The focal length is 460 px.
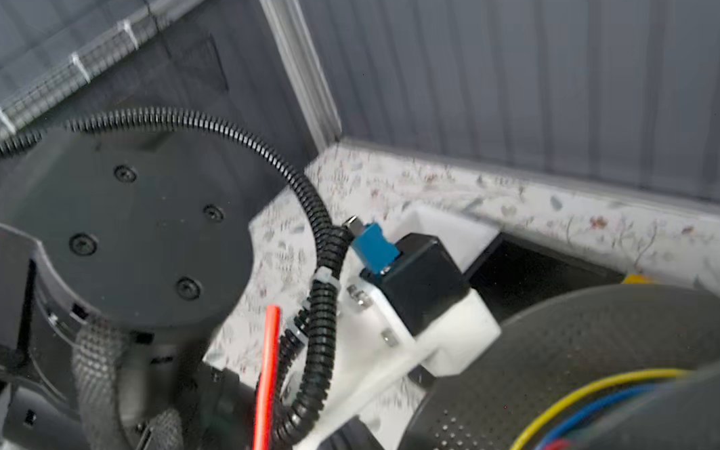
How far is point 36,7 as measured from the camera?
1.779 feet

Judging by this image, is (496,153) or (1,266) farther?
(496,153)

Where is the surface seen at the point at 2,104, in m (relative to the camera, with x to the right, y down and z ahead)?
(-0.481, -0.154, 0.529)

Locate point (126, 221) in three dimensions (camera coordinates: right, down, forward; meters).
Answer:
(-0.060, -0.001, 0.108)

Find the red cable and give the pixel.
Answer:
(263, 392)

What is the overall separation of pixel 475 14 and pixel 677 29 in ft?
0.696

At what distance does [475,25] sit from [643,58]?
0.192 metres

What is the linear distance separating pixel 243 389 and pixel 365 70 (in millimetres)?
736

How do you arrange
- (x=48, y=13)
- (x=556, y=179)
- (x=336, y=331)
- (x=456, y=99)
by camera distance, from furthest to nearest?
(x=456, y=99) → (x=556, y=179) → (x=48, y=13) → (x=336, y=331)

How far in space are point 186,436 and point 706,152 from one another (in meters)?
0.636

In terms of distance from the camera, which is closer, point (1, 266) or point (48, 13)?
point (1, 266)

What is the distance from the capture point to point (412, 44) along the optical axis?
73.6cm

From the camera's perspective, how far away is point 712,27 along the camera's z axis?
51.6 centimetres

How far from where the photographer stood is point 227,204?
131 millimetres

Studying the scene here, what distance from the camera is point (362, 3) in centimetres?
74.3

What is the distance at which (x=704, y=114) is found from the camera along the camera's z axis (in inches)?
22.60

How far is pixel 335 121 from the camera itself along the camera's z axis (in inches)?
38.48

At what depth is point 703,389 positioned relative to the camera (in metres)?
0.142
